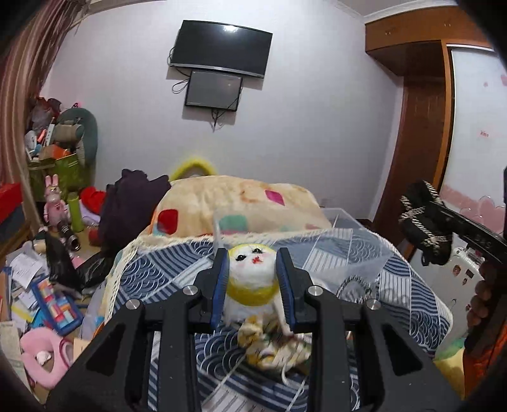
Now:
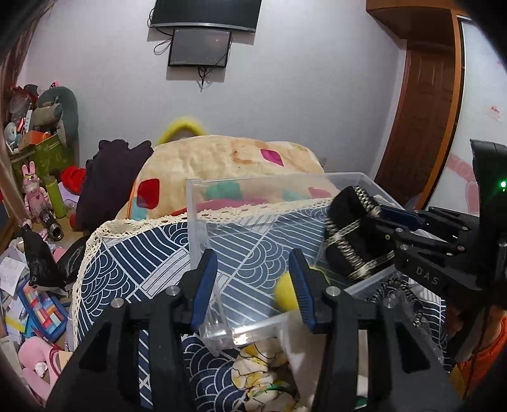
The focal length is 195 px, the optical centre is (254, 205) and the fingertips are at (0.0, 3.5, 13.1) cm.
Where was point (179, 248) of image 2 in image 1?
[202, 258]
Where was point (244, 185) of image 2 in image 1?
[250, 219]
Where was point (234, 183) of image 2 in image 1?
[241, 217]
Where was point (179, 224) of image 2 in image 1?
[202, 242]
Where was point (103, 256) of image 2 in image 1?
[142, 259]
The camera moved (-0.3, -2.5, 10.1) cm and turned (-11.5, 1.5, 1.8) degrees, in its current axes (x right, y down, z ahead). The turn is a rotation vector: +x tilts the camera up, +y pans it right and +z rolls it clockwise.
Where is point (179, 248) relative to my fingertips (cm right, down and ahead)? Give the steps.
Match in image 1: (202, 258)
Lens distortion: small
Corrected for the turn = (202, 258) rotated by (11.5, -1.5, -1.8) degrees = (199, 219)
Shift in y = 219 - 248 = -29 px
Pixels from centre = 219 - 205 = 14 px
Depth = (focal length * move down - pixels from centre * move ahead) / shift = (195 * (-2.5) - 14 * 10.1) / (-29) = (-487.5 - 141.4) / (-29) = -628.9 / (-29) = 21.7 cm
Right of the camera ~ -9.0 cm
Down from the camera ~ 5.2 cm
Offset = (right, down, depth) - fingertips = (-9.0, 5.2, 21.7) - (0.0, 3.5, 13.1) = (-9.0, 1.7, 8.6) cm
Would closing now pinch that exact spot? no
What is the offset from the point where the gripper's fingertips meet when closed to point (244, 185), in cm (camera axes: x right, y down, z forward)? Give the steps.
Match in image 1: (250, 219)
Lens distortion: small
Corrected for the turn = (250, 219) rotated by (11.5, -1.5, -1.8) degrees = (245, 180)
Shift in y = 180 - 185 = -5 px, too small to triangulate
Depth by eye ~ 22.7 cm
Right of the camera = (x - centre x) * depth / focal length = (244 - 254) * 22.7 / 195 = -1.2 cm
Down from the camera = (y - centre y) * depth / focal length = (185 - 205) * 22.7 / 195 = -2.3 cm
Offset = (right, down, depth) - fingertips = (-1.2, -2.3, 22.7) - (0.0, 3.5, 13.1) = (-1.2, -5.8, 9.6) cm
Would closing now pinch that exact spot? no
